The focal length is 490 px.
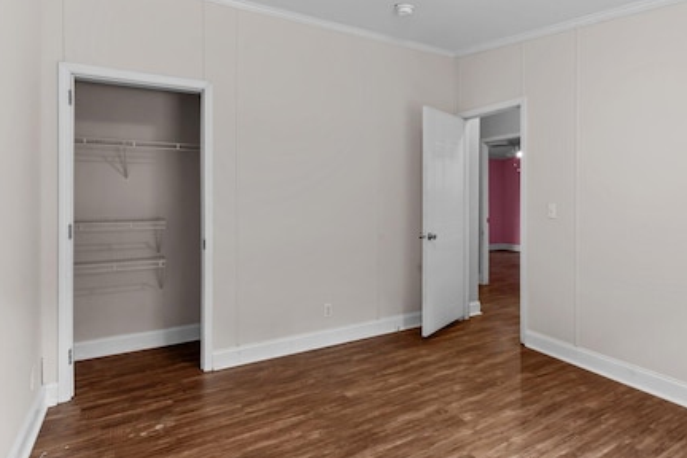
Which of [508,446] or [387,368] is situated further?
[387,368]

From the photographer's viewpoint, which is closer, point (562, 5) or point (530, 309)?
point (562, 5)

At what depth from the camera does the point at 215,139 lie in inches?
145

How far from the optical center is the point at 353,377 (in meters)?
3.58

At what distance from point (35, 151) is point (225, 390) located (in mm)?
1844

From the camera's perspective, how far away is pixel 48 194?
3.18 m

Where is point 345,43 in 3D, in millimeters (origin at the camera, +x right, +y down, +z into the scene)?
(34, -1601, 4195)

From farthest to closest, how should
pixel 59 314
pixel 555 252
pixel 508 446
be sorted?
1. pixel 555 252
2. pixel 59 314
3. pixel 508 446

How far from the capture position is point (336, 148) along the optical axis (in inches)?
165

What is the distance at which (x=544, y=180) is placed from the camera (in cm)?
393

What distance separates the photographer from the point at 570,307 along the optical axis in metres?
3.76

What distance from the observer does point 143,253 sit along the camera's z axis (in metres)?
4.38

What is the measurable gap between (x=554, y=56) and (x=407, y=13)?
1.25 meters

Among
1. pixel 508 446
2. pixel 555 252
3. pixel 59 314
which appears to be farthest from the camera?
pixel 555 252

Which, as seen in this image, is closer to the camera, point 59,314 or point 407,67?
point 59,314

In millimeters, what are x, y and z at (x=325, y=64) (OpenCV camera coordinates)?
(-138, -1383, 4102)

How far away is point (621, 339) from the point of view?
339cm

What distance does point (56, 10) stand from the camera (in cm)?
317

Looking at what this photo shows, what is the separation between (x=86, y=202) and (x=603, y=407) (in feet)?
13.4

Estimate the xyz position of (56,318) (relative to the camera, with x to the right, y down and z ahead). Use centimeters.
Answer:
(-173, 54, 324)

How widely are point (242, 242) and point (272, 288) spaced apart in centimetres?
45

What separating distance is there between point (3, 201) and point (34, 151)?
0.75m

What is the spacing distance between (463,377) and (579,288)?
45.8 inches
